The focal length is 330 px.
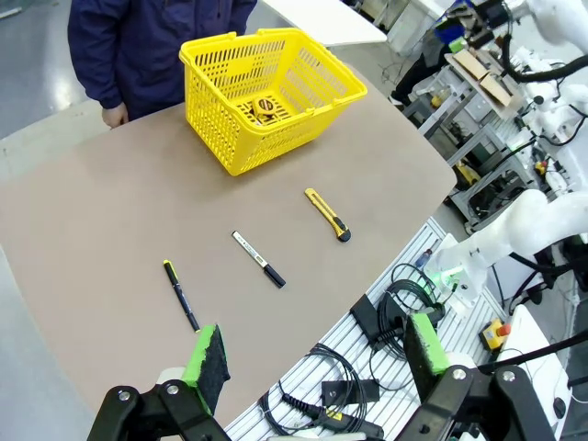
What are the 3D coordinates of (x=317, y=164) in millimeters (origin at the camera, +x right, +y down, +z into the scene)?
(60, -142, 799)

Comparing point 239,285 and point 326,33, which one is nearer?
point 239,285

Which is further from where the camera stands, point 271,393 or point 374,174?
point 374,174

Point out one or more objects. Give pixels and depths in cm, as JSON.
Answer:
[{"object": "tape measure", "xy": [267, 105], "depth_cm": 79.7}]

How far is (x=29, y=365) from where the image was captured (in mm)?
905

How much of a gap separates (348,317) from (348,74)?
0.584 metres

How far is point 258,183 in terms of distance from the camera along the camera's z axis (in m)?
0.704

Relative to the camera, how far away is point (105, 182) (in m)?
0.563

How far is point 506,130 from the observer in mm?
1916

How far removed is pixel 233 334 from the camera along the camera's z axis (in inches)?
21.04

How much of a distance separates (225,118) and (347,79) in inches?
12.70

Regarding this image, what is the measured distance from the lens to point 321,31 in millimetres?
1232

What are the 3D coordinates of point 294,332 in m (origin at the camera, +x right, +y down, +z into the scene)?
(0.003, 0.196, 0.579)

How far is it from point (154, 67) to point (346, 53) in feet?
10.296

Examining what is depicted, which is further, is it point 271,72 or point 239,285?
point 271,72

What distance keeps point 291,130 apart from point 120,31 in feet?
1.657

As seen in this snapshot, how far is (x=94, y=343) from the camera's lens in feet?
1.422

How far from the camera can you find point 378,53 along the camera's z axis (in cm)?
368.3
